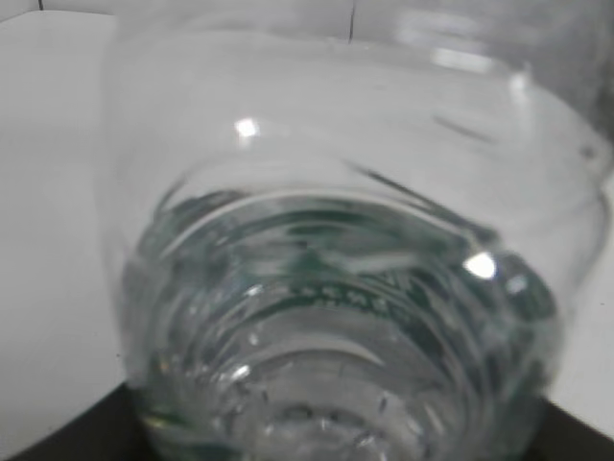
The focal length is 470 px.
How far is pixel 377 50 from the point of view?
0.592 metres

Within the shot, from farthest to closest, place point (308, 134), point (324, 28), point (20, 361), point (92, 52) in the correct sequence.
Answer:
1. point (324, 28)
2. point (92, 52)
3. point (308, 134)
4. point (20, 361)

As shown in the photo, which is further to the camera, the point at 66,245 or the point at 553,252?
the point at 553,252

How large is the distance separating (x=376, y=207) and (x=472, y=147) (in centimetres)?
13.7

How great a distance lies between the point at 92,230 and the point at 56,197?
0.126ft

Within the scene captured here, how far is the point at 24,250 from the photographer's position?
0.704 ft

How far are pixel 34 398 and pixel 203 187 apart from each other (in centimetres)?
14.8

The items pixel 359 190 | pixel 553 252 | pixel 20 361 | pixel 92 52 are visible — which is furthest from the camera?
pixel 92 52

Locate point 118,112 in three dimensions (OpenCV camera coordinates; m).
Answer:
(-0.141, -0.075, 0.354)

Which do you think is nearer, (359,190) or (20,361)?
(20,361)

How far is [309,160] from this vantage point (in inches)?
12.74

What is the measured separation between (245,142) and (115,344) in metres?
0.189

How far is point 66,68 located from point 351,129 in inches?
10.09

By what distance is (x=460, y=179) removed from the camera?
32.2 centimetres

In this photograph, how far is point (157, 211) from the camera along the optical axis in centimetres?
25.4

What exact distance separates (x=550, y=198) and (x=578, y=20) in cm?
48.6

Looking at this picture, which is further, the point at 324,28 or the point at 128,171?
the point at 324,28

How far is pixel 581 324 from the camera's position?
0.210 meters

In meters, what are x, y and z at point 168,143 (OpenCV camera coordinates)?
(-0.095, -0.048, 0.322)

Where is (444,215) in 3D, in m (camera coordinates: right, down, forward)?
(0.081, 0.001, 0.280)

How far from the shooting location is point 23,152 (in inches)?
11.32

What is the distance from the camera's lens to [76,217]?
23.8cm

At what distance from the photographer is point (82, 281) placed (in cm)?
20.2
